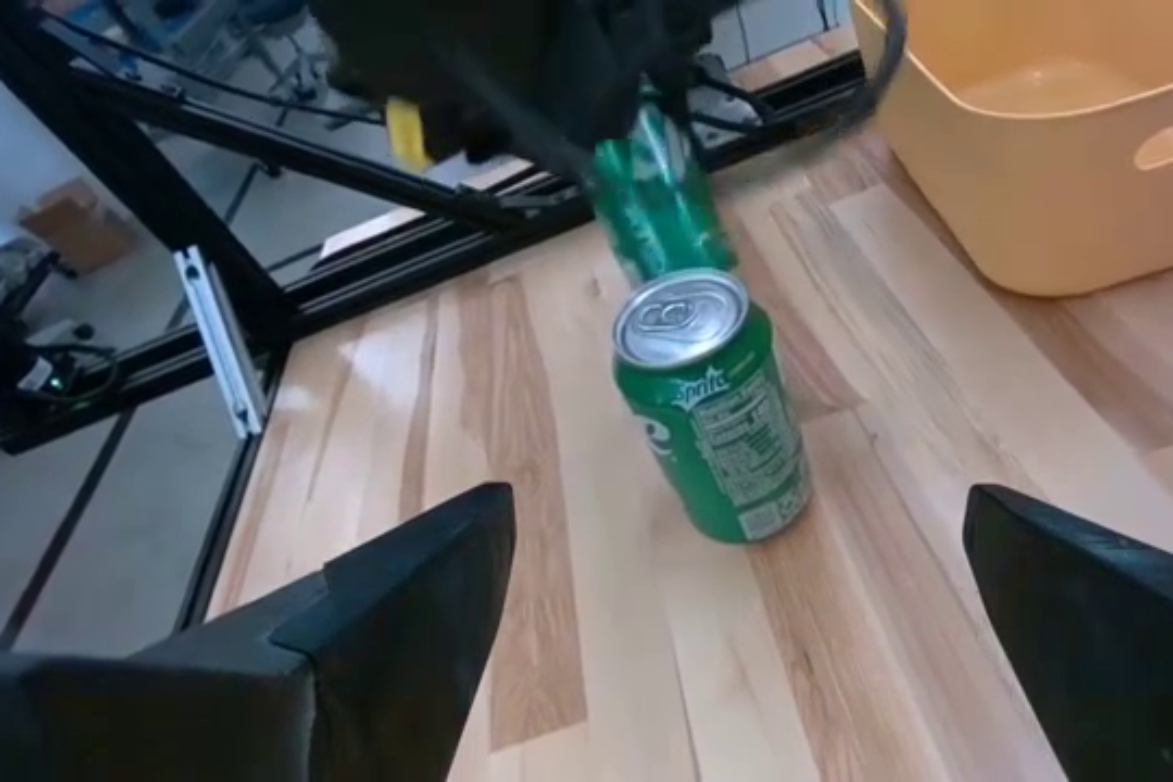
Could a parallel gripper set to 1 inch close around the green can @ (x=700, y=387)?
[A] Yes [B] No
[B] No

